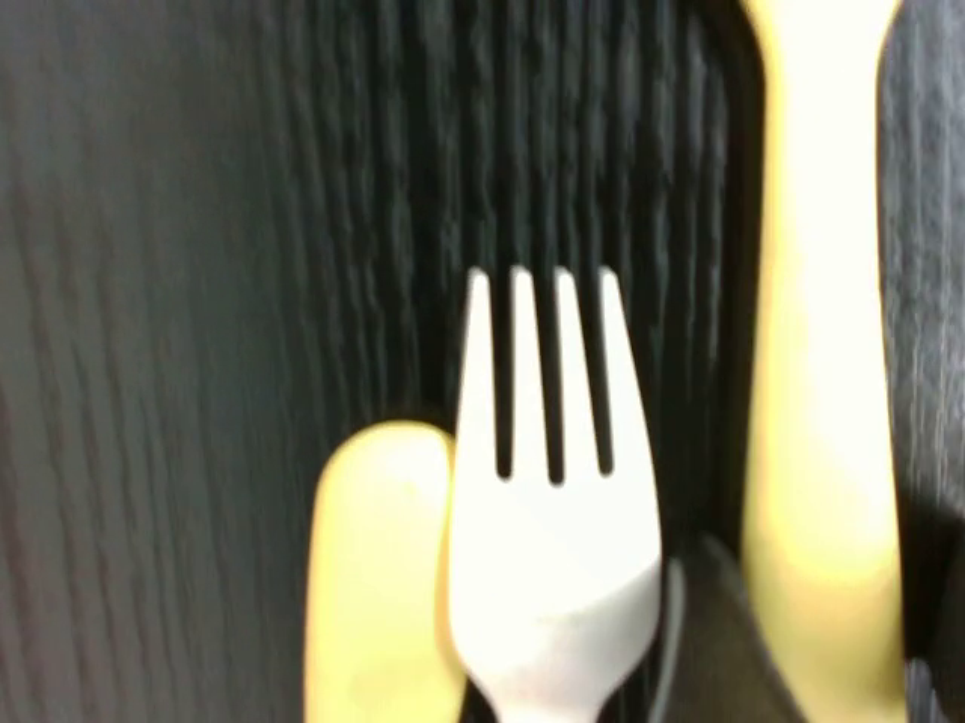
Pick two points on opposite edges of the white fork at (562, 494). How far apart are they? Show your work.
Physical size ≈ 2.5 cm
Edge pixels: (454, 494), (656, 494)
Apparent size = 656 − 454 = 202 px
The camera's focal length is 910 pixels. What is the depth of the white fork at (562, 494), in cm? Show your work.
Distance from the camera = focal length × physical size / apparent size = 910 × 2.5 / 202 = 11.3 cm
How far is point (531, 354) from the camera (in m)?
0.11
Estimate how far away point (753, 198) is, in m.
0.11
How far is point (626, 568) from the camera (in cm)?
10.9
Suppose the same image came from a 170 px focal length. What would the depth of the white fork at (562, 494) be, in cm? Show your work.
Distance from the camera = focal length × physical size / apparent size = 170 × 2.5 / 202 = 2.1 cm
